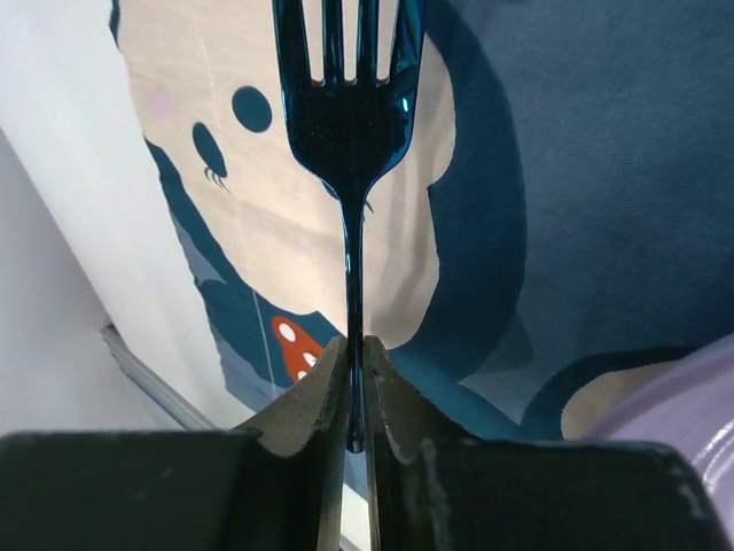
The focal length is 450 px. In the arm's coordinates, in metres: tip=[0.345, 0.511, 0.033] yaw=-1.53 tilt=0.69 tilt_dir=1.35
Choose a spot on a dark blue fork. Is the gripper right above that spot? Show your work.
Dark blue fork: pixel (349, 115)
Spot straight below the gripper: (368, 328)
Offset right in the picture: about 0.006 m (measured parallel to the ground, though from here the point appears left of the landing spot)
Offset up in the picture: about 0.079 m
Picture right, in the arm's axes = (cos(yaw), sin(yaw)) = (cos(-1.53), sin(-1.53)) = (0.041, -0.999)
Picture up, in the arm's axes = (-sin(yaw), cos(yaw)) = (0.999, 0.041)
Move = offset right * picture right + offset up * picture up = 0.006 * (0.041, -0.999) + 0.079 * (0.999, 0.041) = (0.079, -0.003) m
Target = tip + move = (0.345, 0.511) + (0.079, -0.003) = (0.424, 0.508) m
Distance to move = sqrt(0.079^2 + (-0.003)^2) = 0.079 m
Lined up (within 0.02 m)? 0.079 >= 0.02, so no
